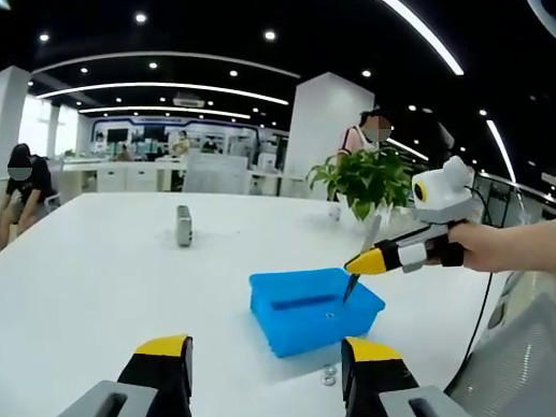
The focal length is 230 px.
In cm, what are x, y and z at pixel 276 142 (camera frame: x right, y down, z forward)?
(-1.6, -149.7, 498.9)

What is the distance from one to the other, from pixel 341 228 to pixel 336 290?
49.3 centimetres

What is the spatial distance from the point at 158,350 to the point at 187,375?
0.65 inches

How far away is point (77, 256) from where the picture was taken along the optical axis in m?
0.326

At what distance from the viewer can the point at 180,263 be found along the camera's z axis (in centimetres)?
40.3

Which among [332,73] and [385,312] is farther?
[332,73]

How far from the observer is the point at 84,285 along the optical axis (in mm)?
256

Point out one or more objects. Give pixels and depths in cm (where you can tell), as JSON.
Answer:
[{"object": "tweezers", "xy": [351, 286]}, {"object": "container", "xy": [289, 330], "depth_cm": 21.2}]

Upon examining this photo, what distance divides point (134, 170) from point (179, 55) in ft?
7.244

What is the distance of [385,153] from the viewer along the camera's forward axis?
29.34 inches

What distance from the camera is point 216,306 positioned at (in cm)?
30.2

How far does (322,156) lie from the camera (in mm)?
3036

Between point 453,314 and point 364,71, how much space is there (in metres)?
3.533

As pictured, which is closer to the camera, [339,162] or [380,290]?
[380,290]

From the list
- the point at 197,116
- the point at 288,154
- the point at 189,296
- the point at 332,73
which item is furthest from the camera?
the point at 197,116

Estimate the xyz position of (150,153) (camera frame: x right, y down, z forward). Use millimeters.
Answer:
(-2831, -1301, 4403)

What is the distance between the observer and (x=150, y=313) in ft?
0.829

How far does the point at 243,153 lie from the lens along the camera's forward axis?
194.93 inches
